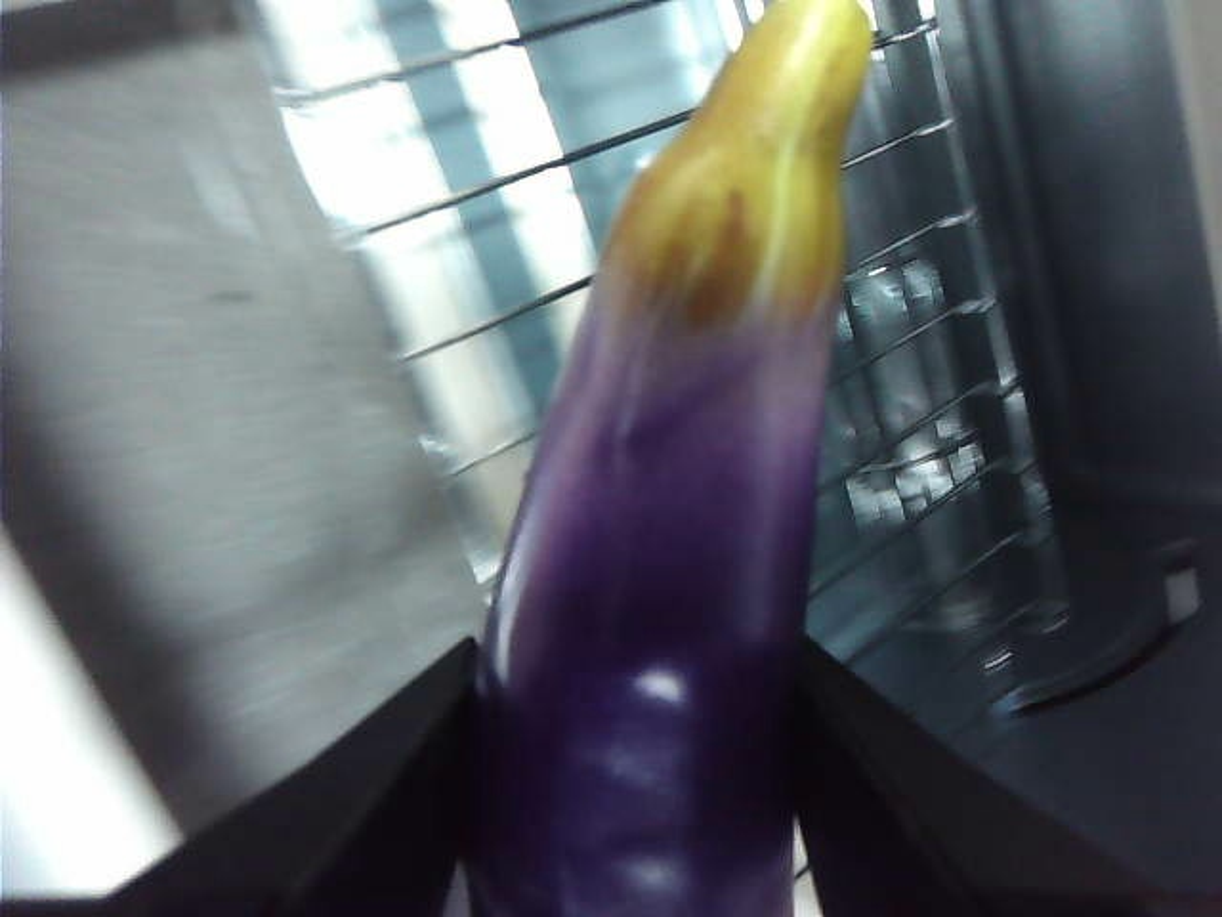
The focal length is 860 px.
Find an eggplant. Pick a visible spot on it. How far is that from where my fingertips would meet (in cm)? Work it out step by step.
Where the fingertips would meet: at (633, 662), depth ~ 12.3 cm
Eggplant: at (659, 631), depth ~ 8.7 cm
Ahead = object depth - fingertip depth = 8.7 - 12.3 = -3.6 cm
Right of the fingertips ~ 0.2 cm
Down from the fingertips ~ -1.2 cm
Distance = sqrt(ahead**2 + right**2 + down**2) = sqrt((-3.6)**2 + 0.2**2 + (-1.2)**2) = 3.8 cm
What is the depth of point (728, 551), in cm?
8.9
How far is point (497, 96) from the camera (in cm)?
24.1
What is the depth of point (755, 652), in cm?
9.0
